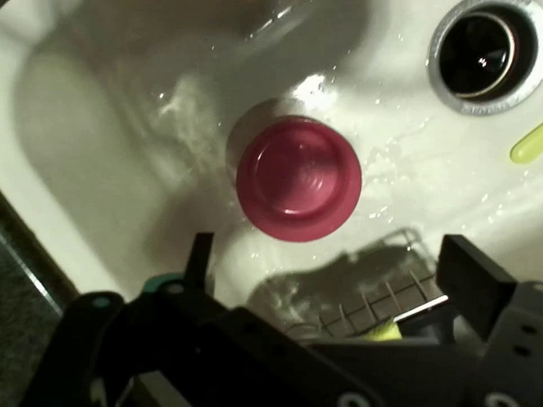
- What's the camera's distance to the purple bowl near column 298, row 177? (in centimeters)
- ~42.2 cm
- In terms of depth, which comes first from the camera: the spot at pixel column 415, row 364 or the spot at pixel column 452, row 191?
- the spot at pixel column 415, row 364
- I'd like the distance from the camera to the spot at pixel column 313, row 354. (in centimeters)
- ~8.1 cm
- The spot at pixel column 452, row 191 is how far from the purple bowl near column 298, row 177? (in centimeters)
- ~16.3 cm
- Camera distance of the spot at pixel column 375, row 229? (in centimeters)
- ~46.3 cm
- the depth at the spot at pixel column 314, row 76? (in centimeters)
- ~42.0 cm
